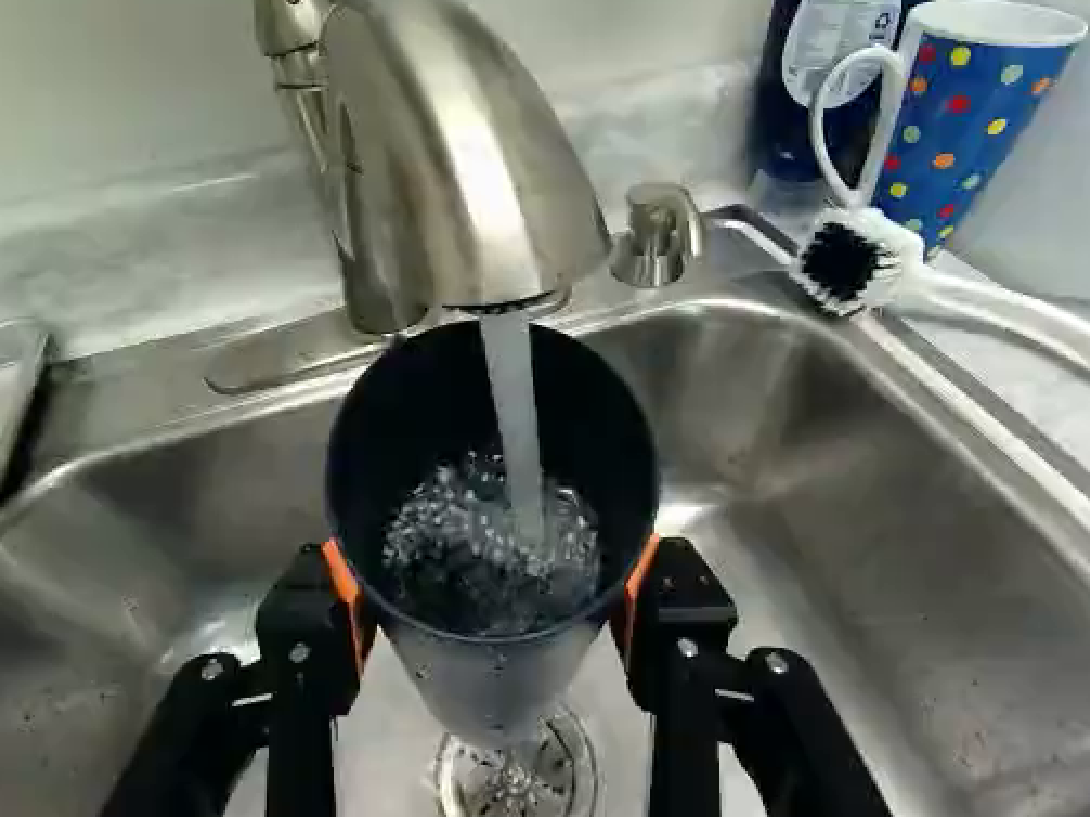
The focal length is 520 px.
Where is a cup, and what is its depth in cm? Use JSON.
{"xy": [976, 66], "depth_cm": 26.9}
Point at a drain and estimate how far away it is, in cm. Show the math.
Pixel: (518, 805)
Opposite edges: (444, 814), (597, 779)
Size in the image = √((597 - 444)² + (814 - 779)²) = 157 px
Actual size ≈ 11.0 cm
Distance from the camera = focal length × actual size / size in the image = 520 × 11.0 / 157 = 36.4 cm
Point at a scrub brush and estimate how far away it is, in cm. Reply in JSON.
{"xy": [861, 261], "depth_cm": 31.1}
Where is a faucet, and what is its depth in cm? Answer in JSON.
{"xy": [451, 180], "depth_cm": 10.7}
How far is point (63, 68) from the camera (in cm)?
30.2
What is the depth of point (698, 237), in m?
0.310
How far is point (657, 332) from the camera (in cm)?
37.6
